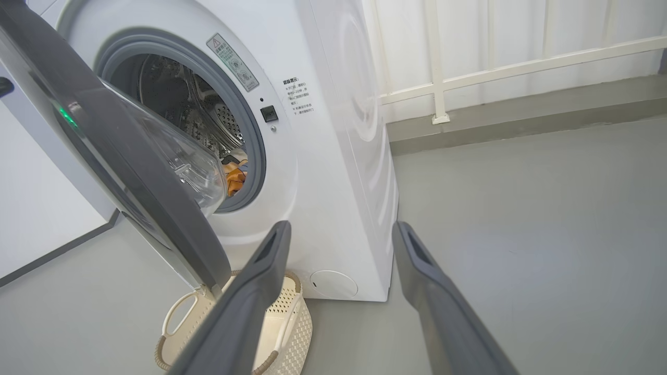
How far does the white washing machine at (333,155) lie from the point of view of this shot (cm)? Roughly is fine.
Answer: 36
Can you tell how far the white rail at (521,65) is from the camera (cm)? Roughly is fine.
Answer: 88
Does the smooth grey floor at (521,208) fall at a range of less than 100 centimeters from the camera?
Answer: Yes
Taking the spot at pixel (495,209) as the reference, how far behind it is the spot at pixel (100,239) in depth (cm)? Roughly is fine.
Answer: 78
